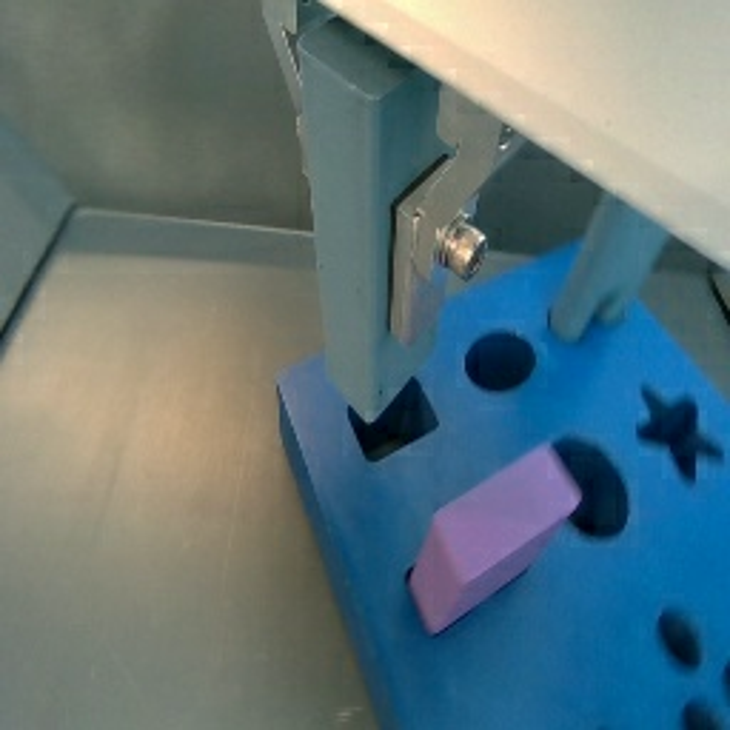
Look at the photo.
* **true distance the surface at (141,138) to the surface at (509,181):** 11 inches
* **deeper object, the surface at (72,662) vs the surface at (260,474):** the surface at (260,474)
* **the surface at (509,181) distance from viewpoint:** 13 inches
